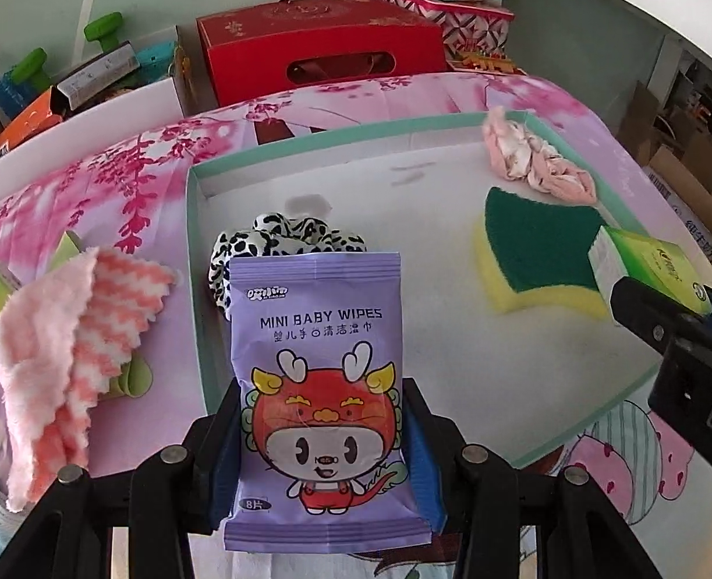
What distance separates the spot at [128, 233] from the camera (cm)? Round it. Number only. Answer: 22
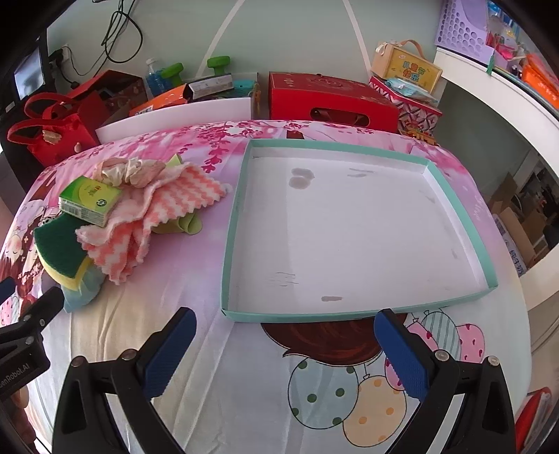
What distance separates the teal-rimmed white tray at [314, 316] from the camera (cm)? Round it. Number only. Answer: 14
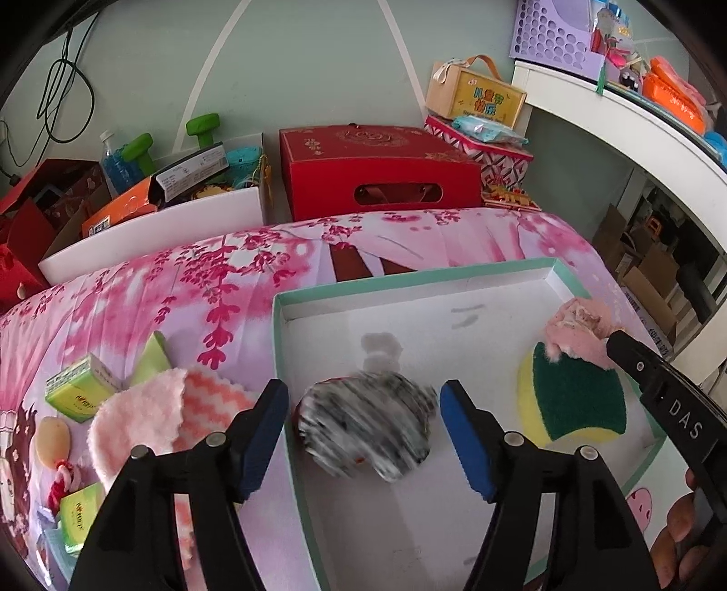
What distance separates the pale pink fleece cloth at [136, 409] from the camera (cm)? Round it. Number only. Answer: 12
